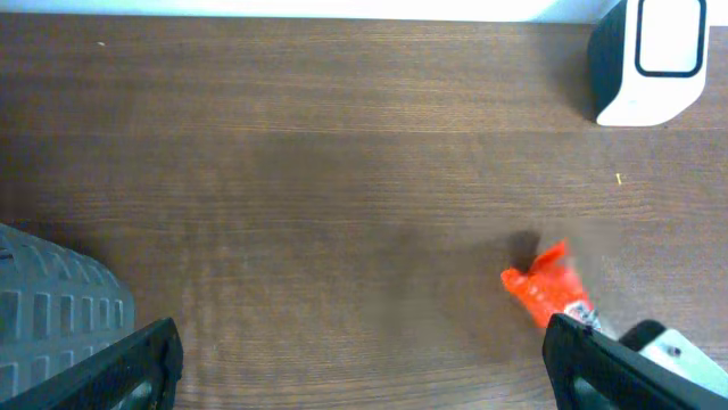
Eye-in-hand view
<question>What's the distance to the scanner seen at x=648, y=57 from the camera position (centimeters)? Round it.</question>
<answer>37 cm</answer>
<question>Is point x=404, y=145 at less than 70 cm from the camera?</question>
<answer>yes</answer>
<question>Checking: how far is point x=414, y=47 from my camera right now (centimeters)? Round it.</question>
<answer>44 cm</answer>
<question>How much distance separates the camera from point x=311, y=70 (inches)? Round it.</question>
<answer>16 in</answer>
